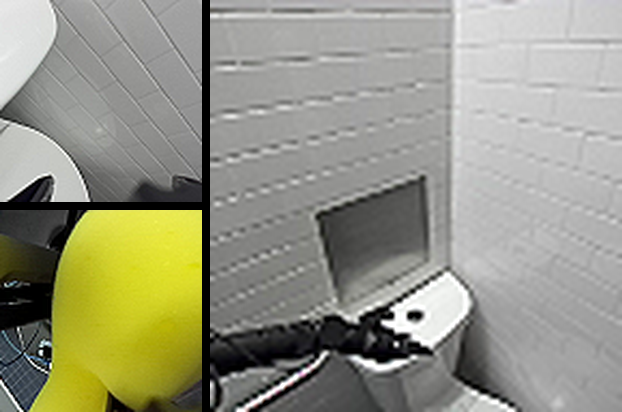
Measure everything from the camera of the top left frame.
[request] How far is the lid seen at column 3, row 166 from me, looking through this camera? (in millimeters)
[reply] 528 millimeters
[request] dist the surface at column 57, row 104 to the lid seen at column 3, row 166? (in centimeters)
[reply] 25.4 centimeters
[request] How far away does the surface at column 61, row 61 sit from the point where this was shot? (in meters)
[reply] 0.537 meters
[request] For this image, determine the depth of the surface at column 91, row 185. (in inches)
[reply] 35.8 inches
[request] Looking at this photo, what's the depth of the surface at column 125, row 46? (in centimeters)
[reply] 45.6 centimeters
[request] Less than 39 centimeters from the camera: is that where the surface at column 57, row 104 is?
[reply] No
